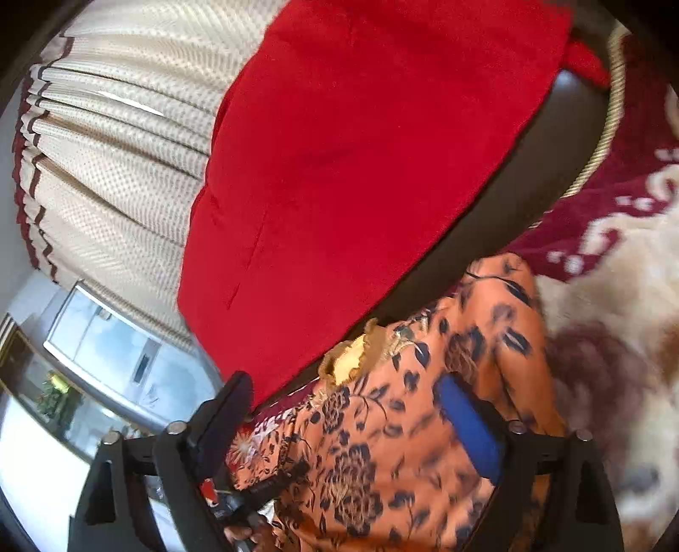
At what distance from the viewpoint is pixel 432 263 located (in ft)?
1.084

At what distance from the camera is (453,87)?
0.718 feet

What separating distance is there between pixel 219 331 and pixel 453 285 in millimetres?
703

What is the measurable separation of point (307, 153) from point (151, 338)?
1.426 m

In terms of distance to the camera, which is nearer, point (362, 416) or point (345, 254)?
point (362, 416)

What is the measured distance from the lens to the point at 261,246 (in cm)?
50.3

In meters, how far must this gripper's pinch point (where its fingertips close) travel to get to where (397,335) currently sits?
0.200

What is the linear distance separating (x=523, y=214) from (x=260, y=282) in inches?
19.63

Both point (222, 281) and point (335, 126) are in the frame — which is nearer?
point (335, 126)

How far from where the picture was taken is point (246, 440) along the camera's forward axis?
71.6 centimetres

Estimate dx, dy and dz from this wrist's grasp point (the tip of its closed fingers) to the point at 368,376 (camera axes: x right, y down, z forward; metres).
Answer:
(0.030, 0.063, 0.189)

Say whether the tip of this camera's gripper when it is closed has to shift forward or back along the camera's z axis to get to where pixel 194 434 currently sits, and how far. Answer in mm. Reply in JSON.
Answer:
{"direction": "back", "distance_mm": 64}

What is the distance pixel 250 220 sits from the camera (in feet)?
1.622

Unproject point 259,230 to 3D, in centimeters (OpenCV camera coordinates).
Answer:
(-16.9, -13.2, 49.1)

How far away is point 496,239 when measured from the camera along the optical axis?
10.74 inches

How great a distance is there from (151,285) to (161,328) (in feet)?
1.107

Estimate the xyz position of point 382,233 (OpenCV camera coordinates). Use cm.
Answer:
(5.3, -8.8, 35.5)

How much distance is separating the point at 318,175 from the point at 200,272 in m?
0.525

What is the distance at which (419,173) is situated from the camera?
0.293 metres

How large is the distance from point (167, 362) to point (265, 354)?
1.018 m

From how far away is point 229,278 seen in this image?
613 mm

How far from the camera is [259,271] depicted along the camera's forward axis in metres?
0.533

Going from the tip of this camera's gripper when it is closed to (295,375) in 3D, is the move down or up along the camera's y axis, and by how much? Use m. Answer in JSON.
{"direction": "down", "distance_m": 0.150}

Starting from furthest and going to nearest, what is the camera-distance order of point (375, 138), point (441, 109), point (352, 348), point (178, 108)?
point (178, 108)
point (352, 348)
point (375, 138)
point (441, 109)

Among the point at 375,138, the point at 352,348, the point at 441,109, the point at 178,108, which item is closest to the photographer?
the point at 441,109

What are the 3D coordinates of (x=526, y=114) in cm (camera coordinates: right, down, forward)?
(21.0, -20.9, 18.7)

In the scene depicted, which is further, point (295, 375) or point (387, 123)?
point (295, 375)
